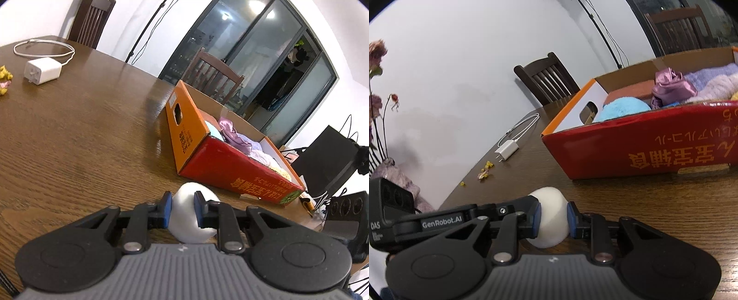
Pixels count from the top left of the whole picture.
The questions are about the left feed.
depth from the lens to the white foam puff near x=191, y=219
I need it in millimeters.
134
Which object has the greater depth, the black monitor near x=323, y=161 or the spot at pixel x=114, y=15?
spot at pixel x=114, y=15
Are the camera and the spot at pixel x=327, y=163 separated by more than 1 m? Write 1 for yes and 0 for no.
0
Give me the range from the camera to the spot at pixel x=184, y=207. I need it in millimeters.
139
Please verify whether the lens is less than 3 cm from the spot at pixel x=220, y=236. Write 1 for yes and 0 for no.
0
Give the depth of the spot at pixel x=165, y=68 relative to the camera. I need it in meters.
1.739
